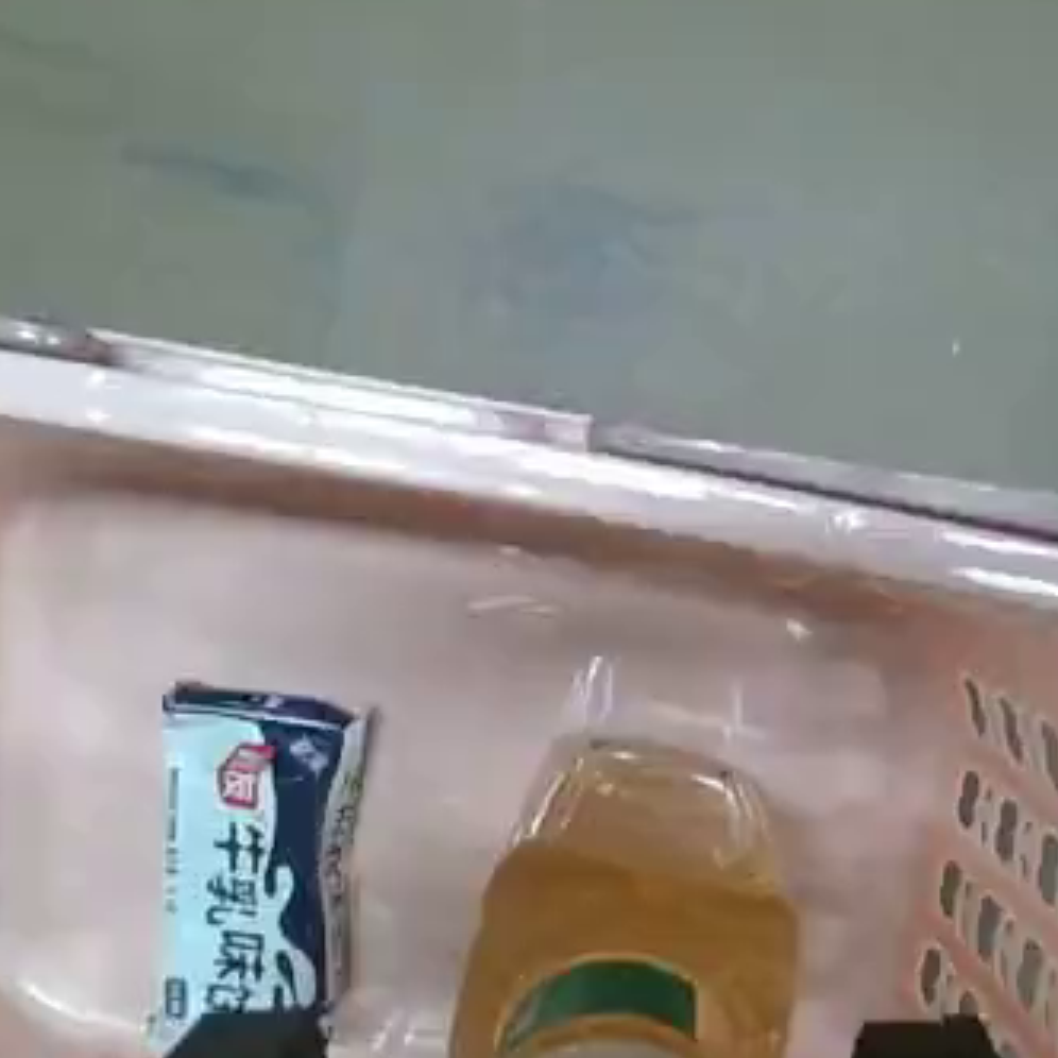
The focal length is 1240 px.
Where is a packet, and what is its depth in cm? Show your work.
Pixel: (253, 893)
Edge pixels: (167, 864), (348, 871)
Apparent size = sqrt((348 - 167)**2 + (871 - 864)**2) = 181 px
Physical size ~ 4.2 cm
Distance from the camera = focal length * physical size / apparent size = 1240 * 4.2 / 181 = 28.8 cm
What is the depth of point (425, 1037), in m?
0.317
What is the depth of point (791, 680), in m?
0.304
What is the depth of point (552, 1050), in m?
0.167
